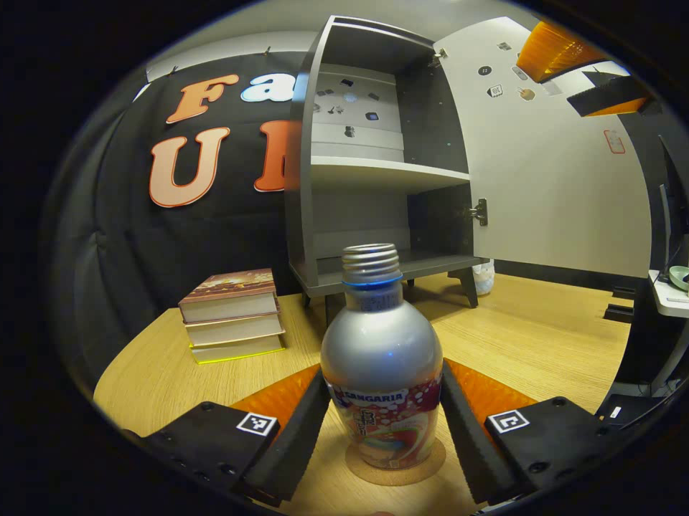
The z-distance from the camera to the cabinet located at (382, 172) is 37.3 centimeters.
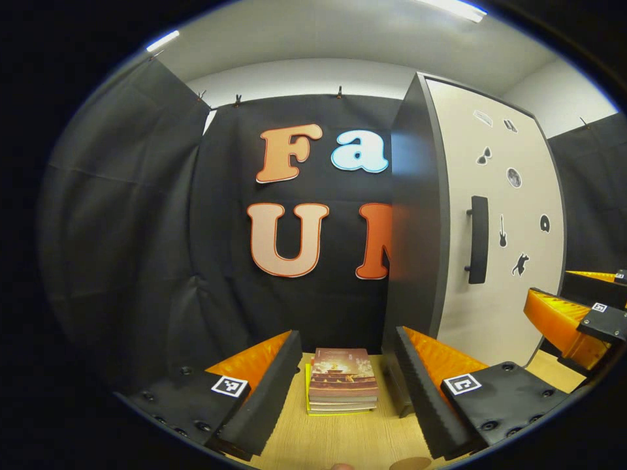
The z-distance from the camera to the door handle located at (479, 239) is 24.5 centimeters.
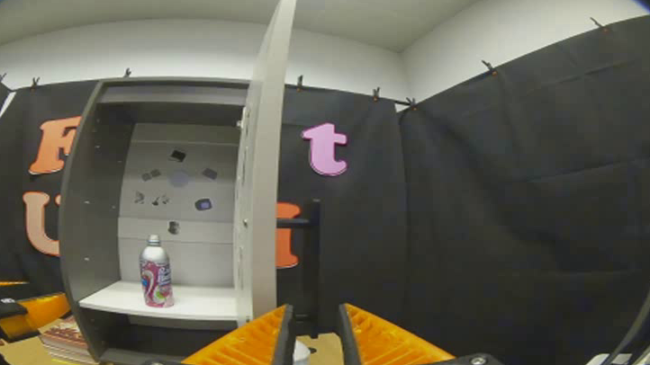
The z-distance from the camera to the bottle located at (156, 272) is 50.1 centimeters.
